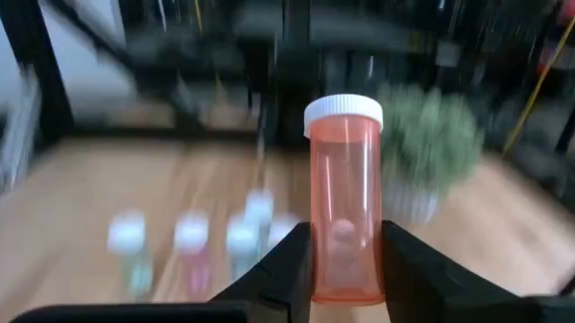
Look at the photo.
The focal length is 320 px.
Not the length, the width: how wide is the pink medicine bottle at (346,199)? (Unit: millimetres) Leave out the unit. 22
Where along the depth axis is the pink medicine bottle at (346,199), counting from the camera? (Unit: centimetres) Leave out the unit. 9.9
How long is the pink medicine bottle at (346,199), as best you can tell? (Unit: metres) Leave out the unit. 0.064
